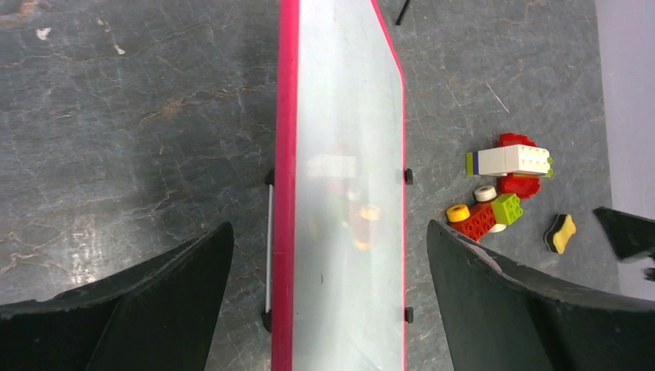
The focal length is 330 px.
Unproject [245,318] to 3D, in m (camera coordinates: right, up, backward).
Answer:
(-0.080, -0.120, -0.305)

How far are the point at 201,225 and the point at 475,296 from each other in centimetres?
24.8

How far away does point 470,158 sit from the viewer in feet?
1.52

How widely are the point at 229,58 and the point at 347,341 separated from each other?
26.4 centimetres

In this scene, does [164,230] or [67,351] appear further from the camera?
[164,230]

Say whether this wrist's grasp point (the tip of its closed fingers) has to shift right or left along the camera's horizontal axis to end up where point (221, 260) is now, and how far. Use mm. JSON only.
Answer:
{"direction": "left", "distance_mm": 42}

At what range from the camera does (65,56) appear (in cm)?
25.0

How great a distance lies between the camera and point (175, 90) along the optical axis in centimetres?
28.6

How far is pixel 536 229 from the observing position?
54.7 centimetres

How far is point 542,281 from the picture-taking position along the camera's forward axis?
0.266 ft

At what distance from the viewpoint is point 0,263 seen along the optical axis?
8.90 inches

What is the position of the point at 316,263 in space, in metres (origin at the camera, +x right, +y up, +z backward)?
(-0.007, -0.032, -0.140)

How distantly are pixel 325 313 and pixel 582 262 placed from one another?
66.9 centimetres

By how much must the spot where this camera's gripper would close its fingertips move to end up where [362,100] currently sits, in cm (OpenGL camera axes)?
(2.1, 7.3, -6.3)

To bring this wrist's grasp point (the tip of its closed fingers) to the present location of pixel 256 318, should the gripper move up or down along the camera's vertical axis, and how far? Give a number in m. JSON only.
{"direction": "down", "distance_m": 0.105}

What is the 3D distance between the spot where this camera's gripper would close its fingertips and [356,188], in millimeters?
53

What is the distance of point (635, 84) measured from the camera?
0.69 meters

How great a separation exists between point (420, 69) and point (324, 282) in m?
0.37

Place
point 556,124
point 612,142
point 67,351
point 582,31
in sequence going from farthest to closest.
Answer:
1. point 612,142
2. point 582,31
3. point 556,124
4. point 67,351

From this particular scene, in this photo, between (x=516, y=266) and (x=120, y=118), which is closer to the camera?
(x=516, y=266)

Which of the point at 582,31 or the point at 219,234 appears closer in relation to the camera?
the point at 219,234

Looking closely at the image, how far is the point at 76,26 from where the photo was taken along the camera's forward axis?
0.25 metres

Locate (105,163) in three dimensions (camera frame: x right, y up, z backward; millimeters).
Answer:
(-178, 18, -258)

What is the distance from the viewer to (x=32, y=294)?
0.23 m

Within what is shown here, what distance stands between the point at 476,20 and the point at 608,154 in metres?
0.45

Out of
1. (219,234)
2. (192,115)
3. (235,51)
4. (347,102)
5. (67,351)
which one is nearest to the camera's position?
(67,351)

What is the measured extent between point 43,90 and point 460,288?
0.30 m
